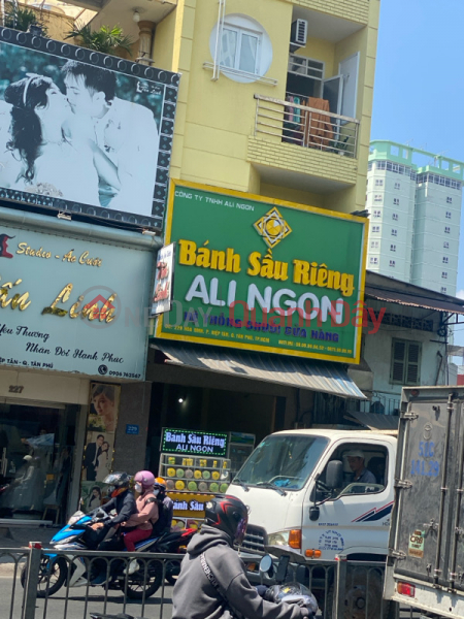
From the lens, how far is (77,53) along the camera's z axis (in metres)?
15.6

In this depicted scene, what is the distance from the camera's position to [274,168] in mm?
17734

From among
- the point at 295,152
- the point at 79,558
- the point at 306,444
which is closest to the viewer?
the point at 79,558

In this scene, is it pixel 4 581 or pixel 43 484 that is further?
pixel 43 484

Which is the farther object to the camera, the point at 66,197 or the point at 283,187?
the point at 283,187

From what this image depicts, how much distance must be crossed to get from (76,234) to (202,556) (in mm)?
11757

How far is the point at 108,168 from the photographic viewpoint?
1580 centimetres

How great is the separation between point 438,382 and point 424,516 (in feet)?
46.6

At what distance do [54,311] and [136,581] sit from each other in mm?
6857

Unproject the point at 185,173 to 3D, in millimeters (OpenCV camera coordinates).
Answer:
(-949, -2742, 16953)

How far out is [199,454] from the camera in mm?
14305

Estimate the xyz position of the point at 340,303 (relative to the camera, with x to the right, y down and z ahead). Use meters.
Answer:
(2.29, -0.12, 17.66)

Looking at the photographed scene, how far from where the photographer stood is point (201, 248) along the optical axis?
16344 millimetres

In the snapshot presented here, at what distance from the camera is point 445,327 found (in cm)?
2102

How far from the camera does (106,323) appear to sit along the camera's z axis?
15.5m

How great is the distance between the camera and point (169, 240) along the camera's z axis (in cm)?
1602

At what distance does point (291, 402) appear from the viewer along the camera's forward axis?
1855 cm

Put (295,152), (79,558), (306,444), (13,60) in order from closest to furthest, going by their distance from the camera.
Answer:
(79,558) → (306,444) → (13,60) → (295,152)

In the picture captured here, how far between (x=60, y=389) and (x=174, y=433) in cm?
306

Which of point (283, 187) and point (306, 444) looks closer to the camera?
point (306, 444)

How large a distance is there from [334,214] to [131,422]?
19.9 ft

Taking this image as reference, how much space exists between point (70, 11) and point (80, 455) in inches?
407

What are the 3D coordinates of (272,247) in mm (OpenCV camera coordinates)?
(827, -1266, 17016)
